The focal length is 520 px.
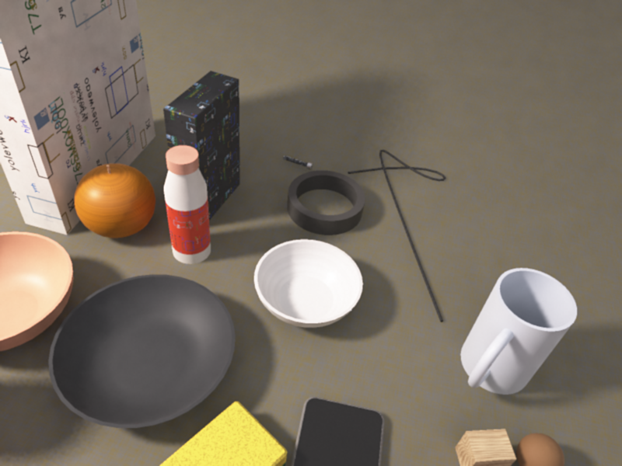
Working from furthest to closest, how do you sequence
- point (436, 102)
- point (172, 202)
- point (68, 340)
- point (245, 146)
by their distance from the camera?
point (436, 102) > point (245, 146) > point (172, 202) > point (68, 340)

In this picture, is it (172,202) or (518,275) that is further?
(172,202)

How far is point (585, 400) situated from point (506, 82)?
638 mm

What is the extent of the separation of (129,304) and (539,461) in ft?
1.281

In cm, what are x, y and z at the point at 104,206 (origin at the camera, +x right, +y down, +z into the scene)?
(-21.4, -2.7, 53.6)

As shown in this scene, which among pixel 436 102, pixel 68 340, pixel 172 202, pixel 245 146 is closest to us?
pixel 68 340

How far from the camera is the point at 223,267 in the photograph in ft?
1.878

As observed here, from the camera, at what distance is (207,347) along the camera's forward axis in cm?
48.8

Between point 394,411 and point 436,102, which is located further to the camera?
point 436,102

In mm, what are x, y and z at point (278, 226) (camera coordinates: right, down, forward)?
(-39, -8, 627)

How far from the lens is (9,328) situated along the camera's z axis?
0.490 meters

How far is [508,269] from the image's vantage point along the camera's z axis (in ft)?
2.002

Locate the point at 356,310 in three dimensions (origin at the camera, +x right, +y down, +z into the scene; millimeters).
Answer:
(48, 82, 547)

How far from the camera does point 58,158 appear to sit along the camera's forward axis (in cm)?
53.7

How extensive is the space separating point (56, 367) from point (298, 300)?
0.764 ft

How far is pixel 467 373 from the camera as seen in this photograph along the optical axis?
50.3 cm

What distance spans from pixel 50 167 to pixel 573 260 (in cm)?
60.3

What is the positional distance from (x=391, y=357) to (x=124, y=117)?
1.408 feet

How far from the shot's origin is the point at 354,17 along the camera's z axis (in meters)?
1.101

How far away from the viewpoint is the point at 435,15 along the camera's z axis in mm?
1148

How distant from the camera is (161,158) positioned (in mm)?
699

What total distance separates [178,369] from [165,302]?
7.3cm
